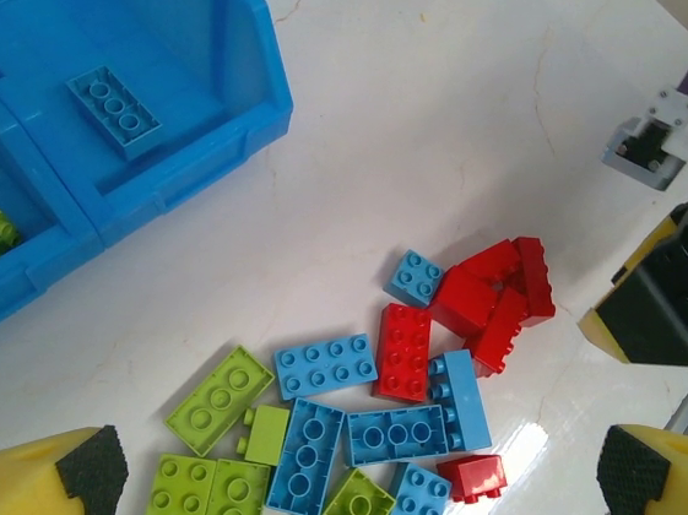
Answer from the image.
Prompt: Pulling a blind down over this picture from the top, which disappears first: the green brick at (x=204, y=418) or the red lego at (x=405, y=326)?
Response: The red lego

Prompt: In this frame rotated by 180 degrees, is the red lego at (x=405, y=326) to the right or left of the blue brick at (x=298, y=486)?
Response: Left

Prompt: For a person facing the camera, which one is on their right, the red lego at (x=405, y=326) or the blue brick at (x=298, y=486)?
Response: The blue brick

